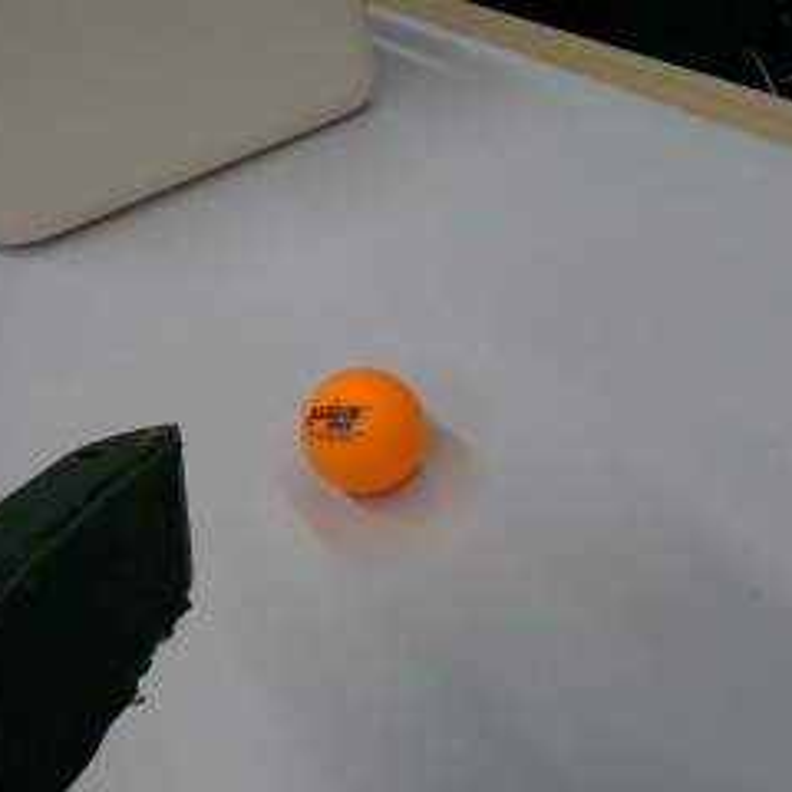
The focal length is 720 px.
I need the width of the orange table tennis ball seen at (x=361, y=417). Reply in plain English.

The true width of the orange table tennis ball seen at (x=361, y=417) is 3.7 centimeters.

